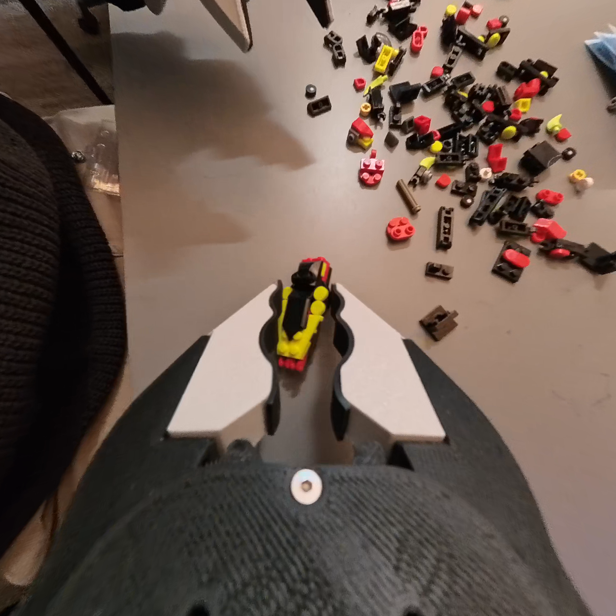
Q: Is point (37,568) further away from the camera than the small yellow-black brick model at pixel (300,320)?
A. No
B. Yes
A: B.
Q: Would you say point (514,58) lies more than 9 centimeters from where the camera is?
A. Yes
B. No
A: A.
